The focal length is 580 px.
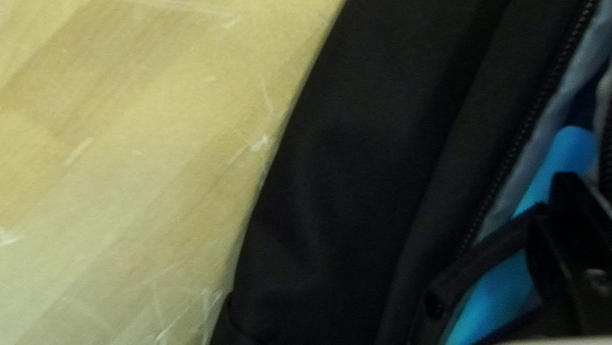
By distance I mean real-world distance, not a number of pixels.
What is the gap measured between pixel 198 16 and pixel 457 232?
0.100 meters

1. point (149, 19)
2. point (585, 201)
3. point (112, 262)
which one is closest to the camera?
point (585, 201)

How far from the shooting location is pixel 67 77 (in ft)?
0.553

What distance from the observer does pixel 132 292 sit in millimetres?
208

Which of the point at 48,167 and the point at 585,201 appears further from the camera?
the point at 48,167

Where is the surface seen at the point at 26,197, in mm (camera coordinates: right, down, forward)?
(-80, 8, 176)

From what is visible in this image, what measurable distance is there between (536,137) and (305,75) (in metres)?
0.085

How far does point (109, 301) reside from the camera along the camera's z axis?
20.5 centimetres

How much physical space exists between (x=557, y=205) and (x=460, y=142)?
0.032 meters

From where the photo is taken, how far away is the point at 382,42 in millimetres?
195

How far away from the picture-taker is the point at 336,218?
0.673 feet

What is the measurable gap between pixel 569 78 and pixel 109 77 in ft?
0.422

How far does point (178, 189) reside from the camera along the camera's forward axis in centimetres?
20.0

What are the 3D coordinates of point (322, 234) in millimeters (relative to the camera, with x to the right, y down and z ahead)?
(6, 22, 206)

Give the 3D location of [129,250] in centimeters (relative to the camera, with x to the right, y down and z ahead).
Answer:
(-5.9, 2.7, 20.1)

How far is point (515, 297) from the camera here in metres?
0.153

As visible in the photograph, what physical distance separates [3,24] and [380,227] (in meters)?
0.125

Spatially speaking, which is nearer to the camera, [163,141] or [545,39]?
[545,39]

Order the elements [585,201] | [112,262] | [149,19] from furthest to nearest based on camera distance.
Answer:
1. [112,262]
2. [149,19]
3. [585,201]

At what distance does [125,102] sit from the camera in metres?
0.180

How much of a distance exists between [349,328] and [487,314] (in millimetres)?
69

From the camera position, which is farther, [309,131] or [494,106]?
[309,131]

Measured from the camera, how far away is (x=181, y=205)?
20.3 cm
